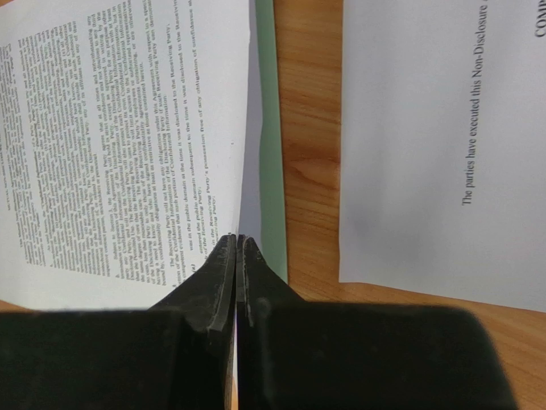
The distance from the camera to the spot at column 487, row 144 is 141 millimeters.
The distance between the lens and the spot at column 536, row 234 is 140 millimeters.
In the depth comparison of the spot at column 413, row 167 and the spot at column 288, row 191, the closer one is the spot at column 413, row 167.
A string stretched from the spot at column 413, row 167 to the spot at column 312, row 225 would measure 50 millimeters.
